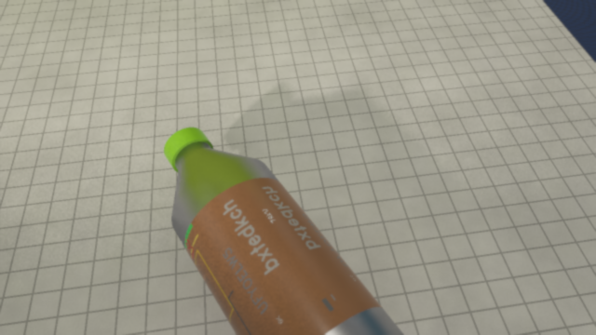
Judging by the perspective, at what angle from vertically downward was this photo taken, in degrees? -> 39
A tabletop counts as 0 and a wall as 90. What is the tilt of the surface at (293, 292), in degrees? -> 10
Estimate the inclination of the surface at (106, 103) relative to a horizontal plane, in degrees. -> 0
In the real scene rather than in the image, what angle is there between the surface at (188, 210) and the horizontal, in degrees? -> 47
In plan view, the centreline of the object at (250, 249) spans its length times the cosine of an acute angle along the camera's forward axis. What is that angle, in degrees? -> 34
